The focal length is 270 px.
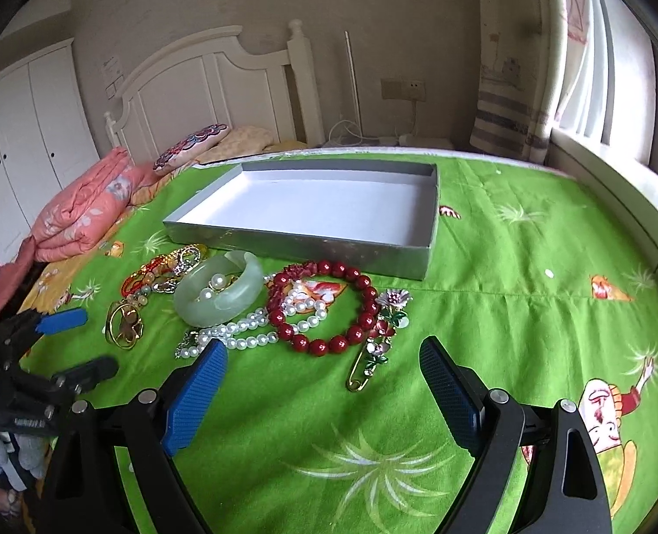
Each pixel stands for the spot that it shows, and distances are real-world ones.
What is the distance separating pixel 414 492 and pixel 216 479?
10.4cm

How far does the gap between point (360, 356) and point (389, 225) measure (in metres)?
0.140

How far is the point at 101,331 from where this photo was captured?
19.5 centimetres

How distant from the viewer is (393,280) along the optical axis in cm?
19.8

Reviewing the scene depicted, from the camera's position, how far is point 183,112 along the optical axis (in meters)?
1.082

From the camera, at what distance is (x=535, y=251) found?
0.642 ft

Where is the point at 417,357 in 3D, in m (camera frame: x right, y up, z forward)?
(0.053, -0.054, 0.148)

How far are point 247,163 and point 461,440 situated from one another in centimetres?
41.8

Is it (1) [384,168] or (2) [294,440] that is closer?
(2) [294,440]

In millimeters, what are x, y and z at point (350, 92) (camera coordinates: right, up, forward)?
(91, 703, 910)

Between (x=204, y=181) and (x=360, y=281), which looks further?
(x=204, y=181)

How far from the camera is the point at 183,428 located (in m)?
0.064

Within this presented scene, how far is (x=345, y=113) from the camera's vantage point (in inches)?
38.50

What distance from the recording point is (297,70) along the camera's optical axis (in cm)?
85.1

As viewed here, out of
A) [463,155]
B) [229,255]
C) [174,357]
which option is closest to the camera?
[174,357]

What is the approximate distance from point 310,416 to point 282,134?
1.181 meters

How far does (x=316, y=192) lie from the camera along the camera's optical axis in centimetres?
32.4

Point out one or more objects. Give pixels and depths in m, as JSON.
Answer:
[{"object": "grey box", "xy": [322, 211], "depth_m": 0.286}, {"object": "bed", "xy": [518, 297], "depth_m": 0.163}]
